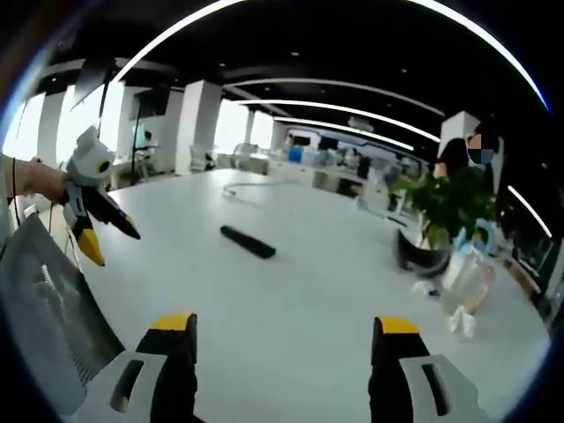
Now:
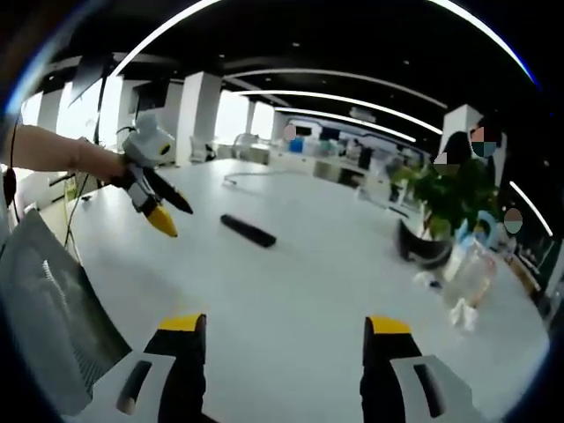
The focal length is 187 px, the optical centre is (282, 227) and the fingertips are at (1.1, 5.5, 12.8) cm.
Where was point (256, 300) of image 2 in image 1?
[255, 310]
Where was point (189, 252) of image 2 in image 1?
[187, 262]
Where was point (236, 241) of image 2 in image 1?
[235, 251]
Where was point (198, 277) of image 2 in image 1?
[197, 286]
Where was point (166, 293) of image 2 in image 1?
[165, 303]
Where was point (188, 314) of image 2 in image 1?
[179, 314]
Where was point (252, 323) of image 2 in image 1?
[250, 332]
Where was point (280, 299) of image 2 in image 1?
[279, 309]
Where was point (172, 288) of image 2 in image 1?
[170, 298]
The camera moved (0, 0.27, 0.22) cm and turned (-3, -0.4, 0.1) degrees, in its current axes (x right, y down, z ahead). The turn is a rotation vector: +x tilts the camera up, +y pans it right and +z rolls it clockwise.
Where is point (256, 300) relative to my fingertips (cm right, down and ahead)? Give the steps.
In image 1: (255, 310)
Lens distortion: small
Corrected for the turn = (255, 310) rotated by (3, 0.4, -0.1) degrees = (257, 299)
Parallax in x = 257 - 256 = 1 px, too small to triangulate
Depth ≈ 24.8 cm
Right of the camera ≈ -3.6 cm
Down from the camera ≈ 10.4 cm
Offset = (right, down, depth) - fingertips = (-3.6, 10.4, 24.8) - (1.1, 5.5, 12.8) = (-4.7, 4.9, 12.0) cm
Is that point where the fingertips would close? no
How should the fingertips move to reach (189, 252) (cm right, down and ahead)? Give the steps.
In image 1: (187, 262)
Lens distortion: small
Corrected for the turn = (187, 262) rotated by (3, 0.4, -0.1) degrees = (189, 252)
Parallax in x = 189 - 189 = 0 px, too small to triangulate
Depth ≈ 31.2 cm
Right of the camera ≈ -17.2 cm
Down from the camera ≈ 4.6 cm
Offset = (right, down, depth) - fingertips = (-17.2, 4.6, 31.2) - (1.1, 5.5, 12.8) = (-18.3, -0.9, 18.4) cm
Is that point where the fingertips would close? no
